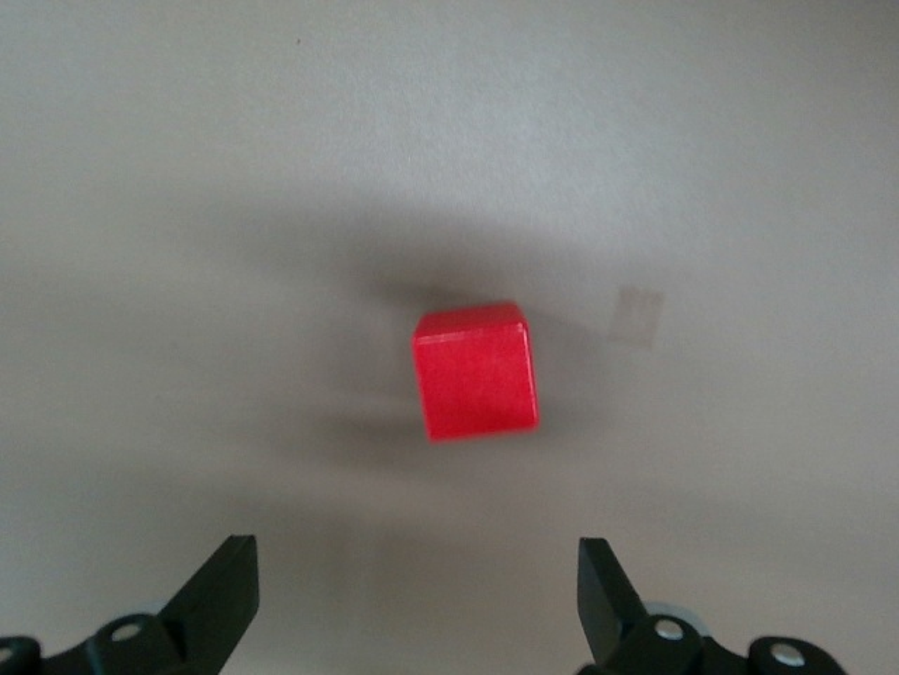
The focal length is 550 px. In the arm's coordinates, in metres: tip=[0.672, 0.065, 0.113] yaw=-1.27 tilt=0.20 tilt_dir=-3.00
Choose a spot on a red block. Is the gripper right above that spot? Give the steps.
Red block: pixel (472, 350)
Spot straight below the gripper: (434, 441)
Offset right in the image ~ 0.017 m
Offset up in the image ~ 0.040 m
Image right, in the arm's axes = (cos(yaw), sin(yaw)) = (cos(-1.27), sin(-1.27)) = (0.296, -0.955)
Image up, in the arm's axes = (-sin(yaw), cos(yaw)) = (0.955, 0.296)
Move = offset right * image right + offset up * image up = 0.017 * (0.296, -0.955) + 0.040 * (0.955, 0.296) = (0.043, -0.004) m
Goal = tip + move = (0.672, 0.065) + (0.043, -0.004) = (0.715, 0.061) m
Length of the move = sqrt(0.043**2 + (-0.004)**2) = 0.043 m
Lined up (within 0.02 m)? 0.043 >= 0.02, so no
